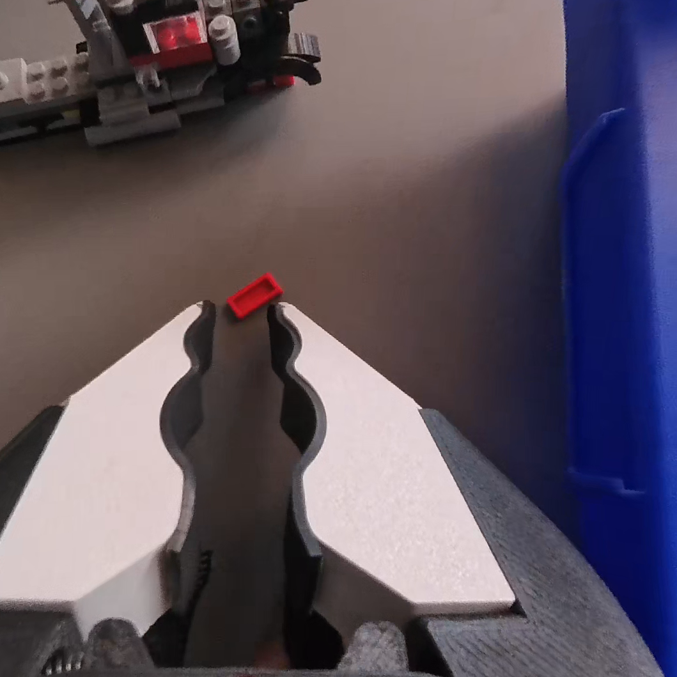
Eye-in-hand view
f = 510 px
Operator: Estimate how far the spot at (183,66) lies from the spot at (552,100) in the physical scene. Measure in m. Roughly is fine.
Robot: 0.12 m.
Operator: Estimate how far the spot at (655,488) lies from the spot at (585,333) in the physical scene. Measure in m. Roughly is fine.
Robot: 0.04 m.
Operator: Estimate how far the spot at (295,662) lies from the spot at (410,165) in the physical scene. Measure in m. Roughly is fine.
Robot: 0.15 m.
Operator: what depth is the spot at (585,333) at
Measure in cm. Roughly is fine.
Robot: 12 cm.
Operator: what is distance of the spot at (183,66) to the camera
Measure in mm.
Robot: 161 mm.
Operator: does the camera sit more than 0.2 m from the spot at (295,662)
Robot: No.
